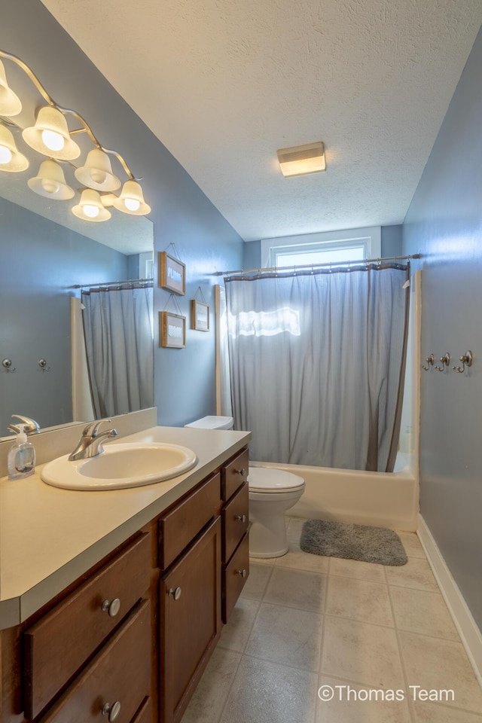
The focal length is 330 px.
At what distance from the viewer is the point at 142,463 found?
119 centimetres

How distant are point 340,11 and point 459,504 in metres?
1.99

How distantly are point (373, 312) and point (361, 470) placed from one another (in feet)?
3.80

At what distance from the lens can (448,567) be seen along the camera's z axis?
1.58 m

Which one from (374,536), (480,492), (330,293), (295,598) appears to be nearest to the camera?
(480,492)

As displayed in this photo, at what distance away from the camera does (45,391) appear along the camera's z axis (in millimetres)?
1100

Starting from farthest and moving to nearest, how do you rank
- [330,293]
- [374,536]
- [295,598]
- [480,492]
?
[330,293] > [374,536] > [295,598] > [480,492]

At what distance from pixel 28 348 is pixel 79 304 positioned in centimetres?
26

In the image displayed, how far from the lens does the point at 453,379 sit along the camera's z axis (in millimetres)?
1532

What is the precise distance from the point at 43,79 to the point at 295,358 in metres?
2.03

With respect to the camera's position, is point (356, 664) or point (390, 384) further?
point (390, 384)

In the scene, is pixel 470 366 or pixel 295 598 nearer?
pixel 470 366

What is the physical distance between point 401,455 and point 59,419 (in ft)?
7.78

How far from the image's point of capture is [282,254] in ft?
11.0

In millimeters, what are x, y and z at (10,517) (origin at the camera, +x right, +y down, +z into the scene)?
(-478, 322, 683)

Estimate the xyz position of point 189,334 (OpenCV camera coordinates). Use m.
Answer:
(-0.34, -0.18, 2.17)

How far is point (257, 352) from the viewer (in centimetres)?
264

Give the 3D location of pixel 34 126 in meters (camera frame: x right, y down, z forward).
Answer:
(-0.66, -0.75, 1.05)

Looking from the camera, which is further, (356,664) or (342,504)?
(342,504)

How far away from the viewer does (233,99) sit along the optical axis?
1554 millimetres

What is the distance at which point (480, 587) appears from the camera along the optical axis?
1.21 m

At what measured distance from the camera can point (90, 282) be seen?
1297 millimetres

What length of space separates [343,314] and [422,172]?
1.01m
